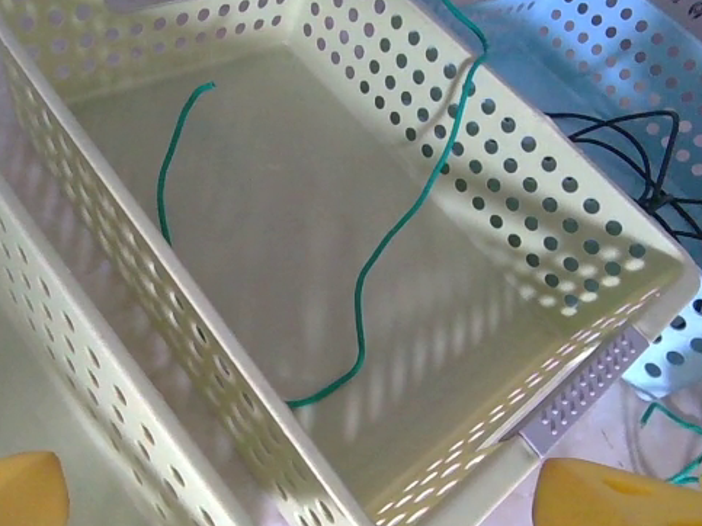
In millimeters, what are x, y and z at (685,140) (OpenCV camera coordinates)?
(247, -91, 448)

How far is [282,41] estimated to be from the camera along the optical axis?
388 mm

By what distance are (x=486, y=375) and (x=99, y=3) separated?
27.2 cm

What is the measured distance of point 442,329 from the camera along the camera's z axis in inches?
12.11

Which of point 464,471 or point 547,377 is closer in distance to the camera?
point 464,471

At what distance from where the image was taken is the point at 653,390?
32.2cm

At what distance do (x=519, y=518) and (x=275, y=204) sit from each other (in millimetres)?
198

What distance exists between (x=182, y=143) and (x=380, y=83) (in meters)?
0.127

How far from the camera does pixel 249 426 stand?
209 mm

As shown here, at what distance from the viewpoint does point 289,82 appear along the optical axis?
0.376m

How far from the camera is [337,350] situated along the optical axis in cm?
27.8

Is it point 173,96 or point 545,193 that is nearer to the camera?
point 545,193

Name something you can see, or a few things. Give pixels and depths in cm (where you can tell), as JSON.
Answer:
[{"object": "blue basket", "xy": [596, 10], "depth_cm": 46.0}, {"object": "green cable", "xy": [403, 218]}]

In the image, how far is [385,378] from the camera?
279 mm

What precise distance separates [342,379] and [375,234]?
94mm

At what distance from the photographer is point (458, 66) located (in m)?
0.317

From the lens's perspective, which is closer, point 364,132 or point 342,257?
point 342,257

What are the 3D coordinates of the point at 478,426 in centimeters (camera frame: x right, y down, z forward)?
(5.7, 7.3, 25.9)
